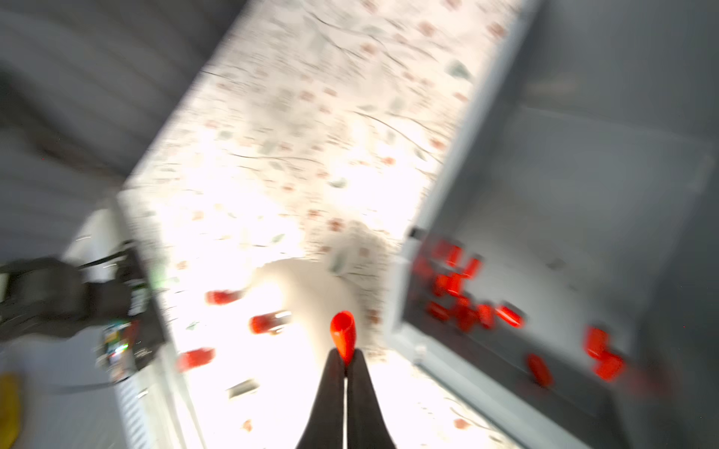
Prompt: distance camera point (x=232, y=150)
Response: About 0.42 m.

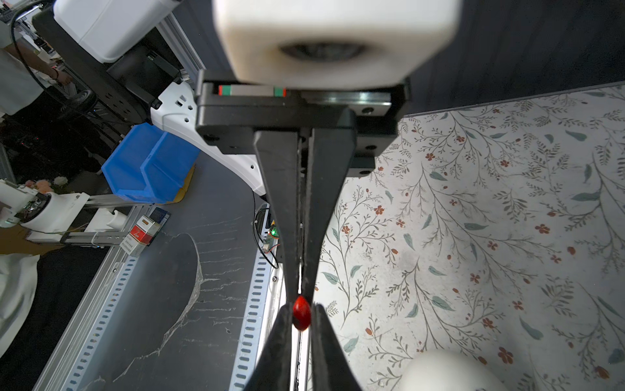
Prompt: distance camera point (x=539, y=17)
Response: About 0.40 m.

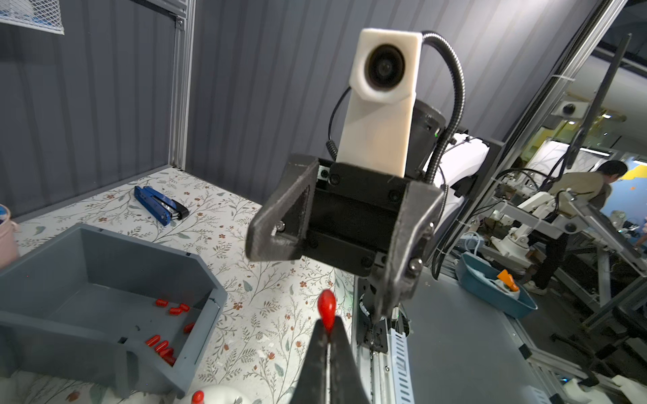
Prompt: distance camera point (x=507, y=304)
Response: About 0.76 m.

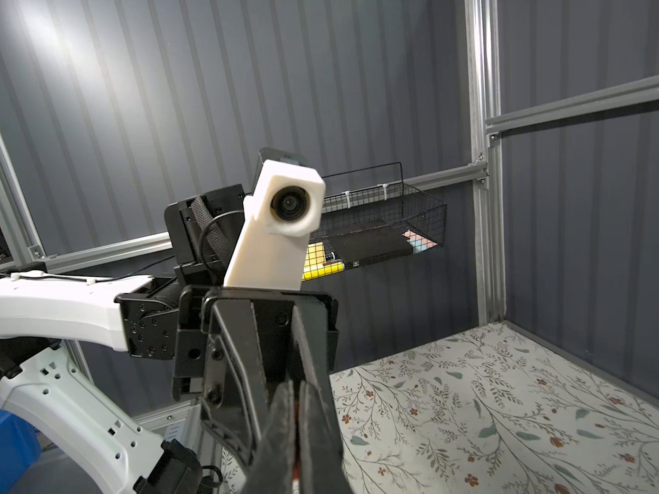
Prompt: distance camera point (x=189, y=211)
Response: About 0.21 m.

